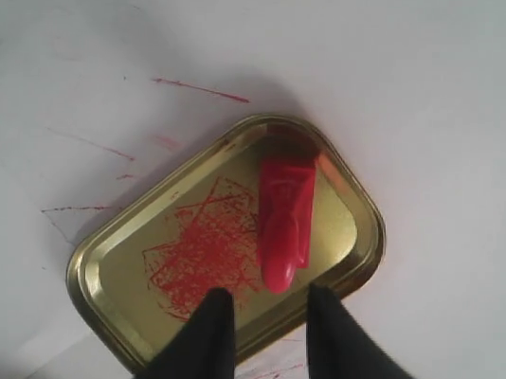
Q1. Which border of the frame, right or left, lies furthest from the gold oval tin lid?
A1. Right

Q2. Suppose a robot drags the gold oval tin lid a little to the left. Relative to the image, is that away from the centre or toward the centre?
A2. Away from the centre

